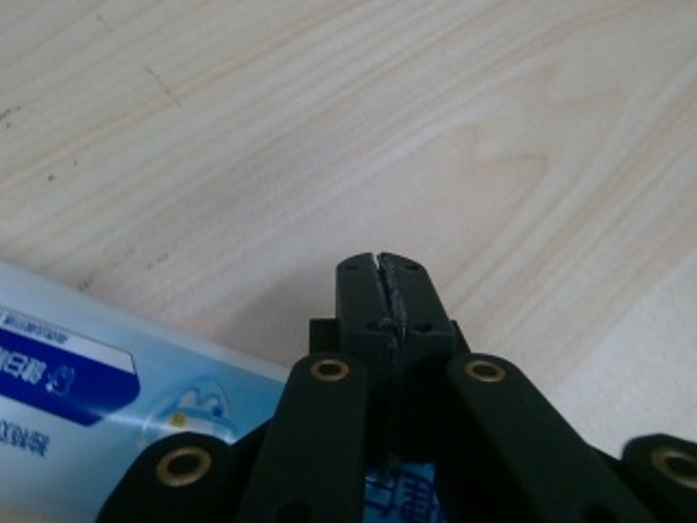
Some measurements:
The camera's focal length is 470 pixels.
The actual distance between the spot at pixel (258, 334) and the spot at pixel (658, 271) is close to 12 cm.
The spot at pixel (667, 367) and the spot at pixel (203, 338) sit about 12 cm from each other.
The Euclidean distance from the spot at pixel (554, 280) to the spot at pixel (491, 349) measures 3 cm.
The distance between the lens and the spot at pixel (234, 325) is 12 cm.
The estimated depth of the spot at pixel (667, 367) from the camera is 13 cm.
From the viewpoint of this photo, the spot at pixel (203, 338) is 12 cm away.
The camera sees the spot at pixel (258, 334) at a depth of 12 cm.
The camera depth at the spot at pixel (491, 349) is 12 cm.
